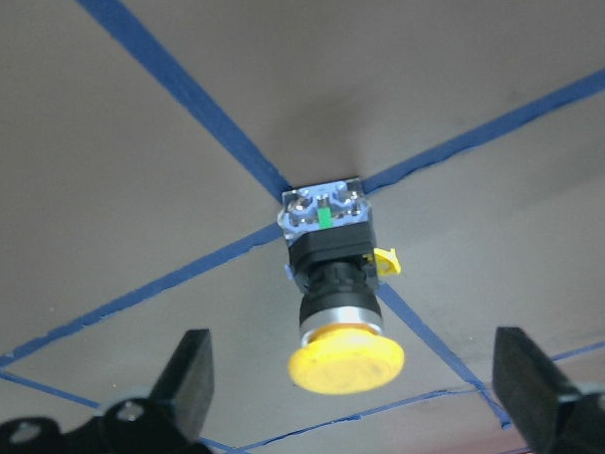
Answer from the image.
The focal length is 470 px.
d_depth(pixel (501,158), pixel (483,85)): 27 mm
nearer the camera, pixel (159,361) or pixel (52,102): pixel (52,102)
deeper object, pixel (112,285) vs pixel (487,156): pixel (112,285)
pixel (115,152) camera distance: 175 mm
